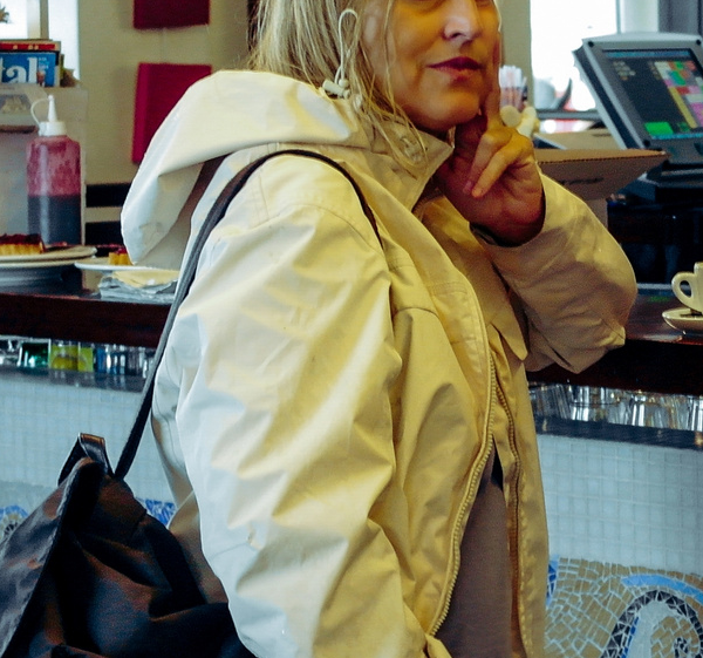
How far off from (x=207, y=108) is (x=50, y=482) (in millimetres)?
1159

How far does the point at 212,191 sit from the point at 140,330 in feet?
2.34

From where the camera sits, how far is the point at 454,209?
1609 millimetres

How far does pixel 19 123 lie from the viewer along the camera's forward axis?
8.17ft

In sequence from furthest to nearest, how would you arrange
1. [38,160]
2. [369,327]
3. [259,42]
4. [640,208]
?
[640,208]
[38,160]
[259,42]
[369,327]

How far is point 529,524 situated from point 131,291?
787mm

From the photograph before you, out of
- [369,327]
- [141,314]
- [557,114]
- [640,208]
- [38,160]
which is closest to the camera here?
[369,327]

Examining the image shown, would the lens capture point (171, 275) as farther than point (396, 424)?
Yes

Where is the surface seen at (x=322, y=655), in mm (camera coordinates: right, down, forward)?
(-20, 223, 1173)

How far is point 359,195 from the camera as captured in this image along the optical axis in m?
1.29

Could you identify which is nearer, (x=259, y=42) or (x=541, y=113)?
(x=259, y=42)

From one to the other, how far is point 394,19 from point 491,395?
313 millimetres

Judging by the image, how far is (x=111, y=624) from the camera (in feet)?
4.17

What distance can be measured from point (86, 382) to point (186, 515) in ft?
3.24

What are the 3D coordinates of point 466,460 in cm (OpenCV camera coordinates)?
(9, 10, 132)

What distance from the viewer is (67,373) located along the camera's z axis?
2.40 metres

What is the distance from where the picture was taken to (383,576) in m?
1.19

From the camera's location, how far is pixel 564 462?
2000mm

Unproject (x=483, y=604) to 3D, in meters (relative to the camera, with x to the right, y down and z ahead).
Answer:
(0.10, 0.22, 1.35)

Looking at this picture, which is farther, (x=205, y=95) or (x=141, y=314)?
(x=141, y=314)

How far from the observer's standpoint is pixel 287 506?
1162 millimetres

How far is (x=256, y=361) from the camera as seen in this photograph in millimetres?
1192

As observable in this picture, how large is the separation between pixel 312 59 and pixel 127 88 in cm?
393
